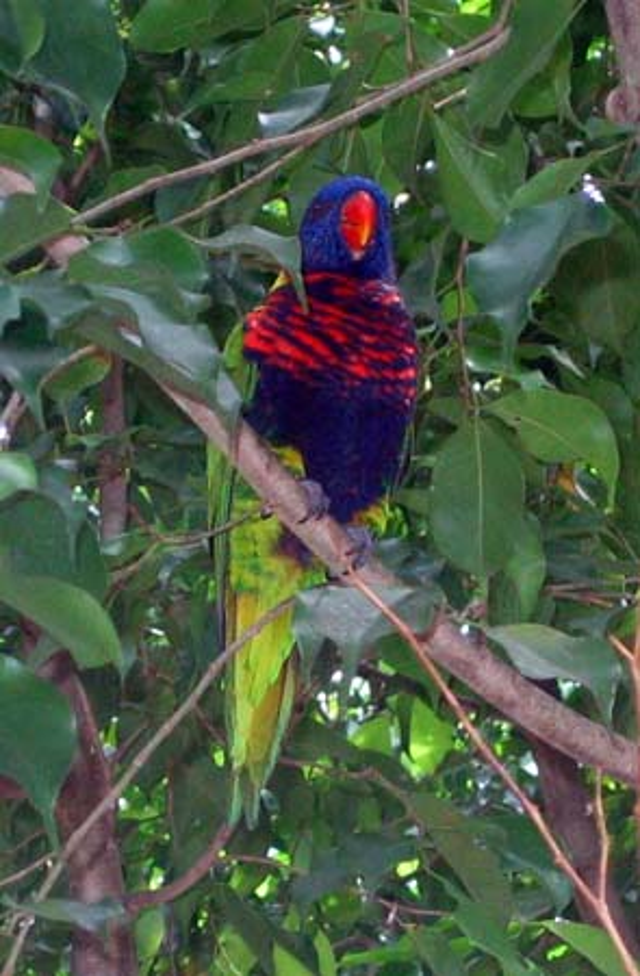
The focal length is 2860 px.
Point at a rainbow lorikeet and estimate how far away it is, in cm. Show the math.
Location: (317, 437)
Edges: (239, 814), (369, 183)
Size in the image = √((369 − 239)² + (814 − 183)²) = 644 px
True size ≈ 29.5 cm
Distance from the camera = focal length × true size / size in the image = 2860 × 29.5 / 644 = 131.0 cm
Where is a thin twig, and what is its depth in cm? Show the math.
Location: (320, 126)
Edges: (72, 222), (506, 40)
Size in the image = √((506 − 72)² + (222 − 40)²) = 471 px
True size ≈ 17.3 cm
Distance from the camera = focal length × true size / size in the image = 2860 × 17.3 / 471 = 105.0 cm
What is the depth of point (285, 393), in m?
1.303
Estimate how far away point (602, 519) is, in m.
1.211
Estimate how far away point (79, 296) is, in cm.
89.7
